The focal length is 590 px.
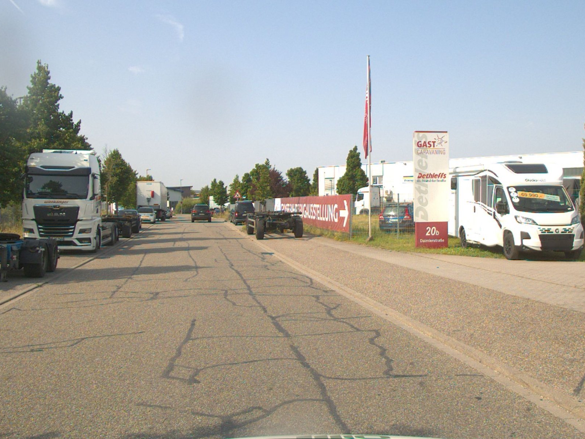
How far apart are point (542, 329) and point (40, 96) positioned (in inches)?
1055

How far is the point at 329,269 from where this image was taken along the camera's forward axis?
1596cm

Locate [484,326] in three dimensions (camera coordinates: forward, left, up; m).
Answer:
(7.71, -2.53, -1.35)

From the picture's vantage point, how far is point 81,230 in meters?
22.1

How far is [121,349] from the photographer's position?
6904mm

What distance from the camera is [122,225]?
3432cm

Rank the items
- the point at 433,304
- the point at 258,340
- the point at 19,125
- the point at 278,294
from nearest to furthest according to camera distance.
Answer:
1. the point at 258,340
2. the point at 433,304
3. the point at 278,294
4. the point at 19,125

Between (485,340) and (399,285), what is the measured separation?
5.07 metres

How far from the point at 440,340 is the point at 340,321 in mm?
1734

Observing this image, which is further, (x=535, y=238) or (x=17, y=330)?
(x=535, y=238)

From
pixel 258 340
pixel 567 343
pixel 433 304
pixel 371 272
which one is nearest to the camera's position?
pixel 567 343

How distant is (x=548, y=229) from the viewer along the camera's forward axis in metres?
15.9

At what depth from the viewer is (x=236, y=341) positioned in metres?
7.19

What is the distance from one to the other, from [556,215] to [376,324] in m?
10.0

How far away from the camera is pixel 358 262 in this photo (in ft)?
55.6

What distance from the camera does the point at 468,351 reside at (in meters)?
6.59

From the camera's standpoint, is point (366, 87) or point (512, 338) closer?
point (512, 338)

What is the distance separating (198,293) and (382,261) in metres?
7.13

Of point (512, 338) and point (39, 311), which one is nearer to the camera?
point (512, 338)

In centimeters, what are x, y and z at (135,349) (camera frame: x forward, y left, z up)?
(688, 181, -143)

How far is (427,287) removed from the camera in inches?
453

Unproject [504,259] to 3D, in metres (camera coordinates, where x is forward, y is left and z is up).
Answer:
(16.45, -5.98, -1.07)

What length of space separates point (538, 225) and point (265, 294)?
332 inches
